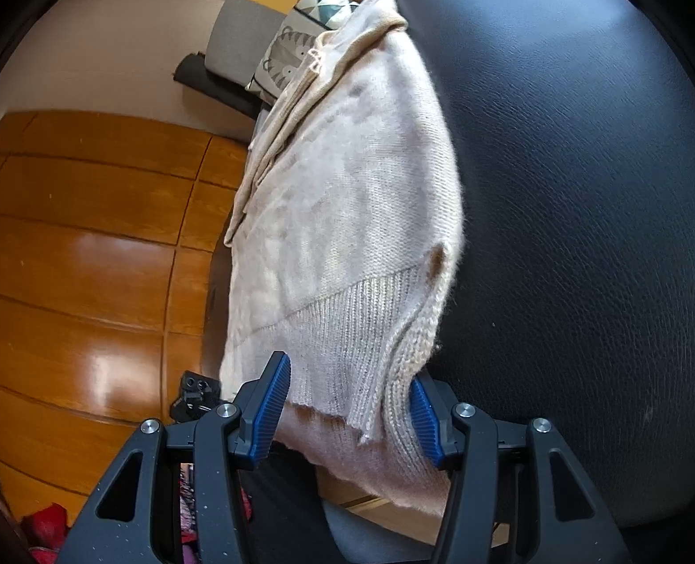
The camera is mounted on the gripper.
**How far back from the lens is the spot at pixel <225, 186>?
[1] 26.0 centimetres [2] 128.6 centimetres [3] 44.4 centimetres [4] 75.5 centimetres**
[2] 128.6 centimetres

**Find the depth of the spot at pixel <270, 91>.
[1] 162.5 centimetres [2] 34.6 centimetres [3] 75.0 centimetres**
[3] 75.0 centimetres

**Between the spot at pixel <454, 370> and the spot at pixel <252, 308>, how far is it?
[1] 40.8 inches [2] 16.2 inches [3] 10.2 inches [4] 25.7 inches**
[3] 10.2 inches

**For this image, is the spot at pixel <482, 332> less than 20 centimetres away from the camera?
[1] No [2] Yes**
[2] Yes

